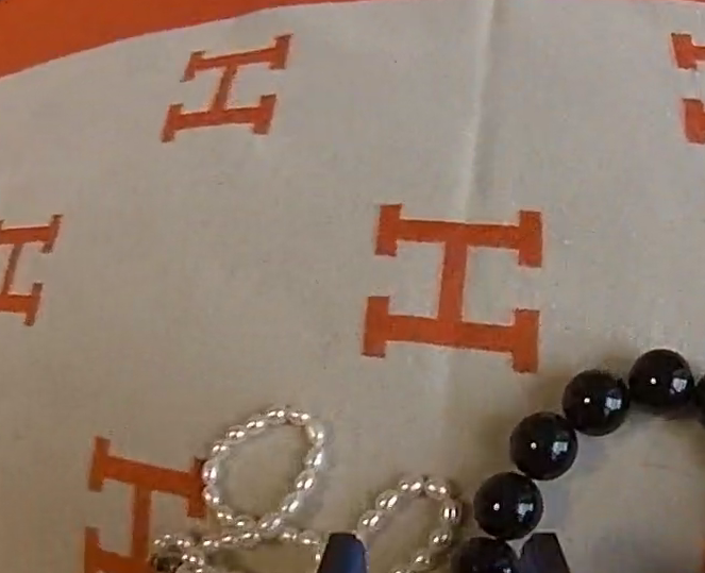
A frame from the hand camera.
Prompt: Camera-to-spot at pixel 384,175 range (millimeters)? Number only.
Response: 187

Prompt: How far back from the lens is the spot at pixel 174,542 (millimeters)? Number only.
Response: 165

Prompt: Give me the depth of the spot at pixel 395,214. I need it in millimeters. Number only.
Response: 181

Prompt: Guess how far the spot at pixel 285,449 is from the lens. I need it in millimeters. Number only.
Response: 165

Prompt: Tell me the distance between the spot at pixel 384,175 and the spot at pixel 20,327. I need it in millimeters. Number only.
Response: 142

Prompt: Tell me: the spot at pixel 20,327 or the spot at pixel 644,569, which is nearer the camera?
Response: spot at pixel 644,569

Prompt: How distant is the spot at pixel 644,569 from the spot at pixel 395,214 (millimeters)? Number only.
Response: 113

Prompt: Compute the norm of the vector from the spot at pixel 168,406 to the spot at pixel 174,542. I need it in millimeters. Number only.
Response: 39

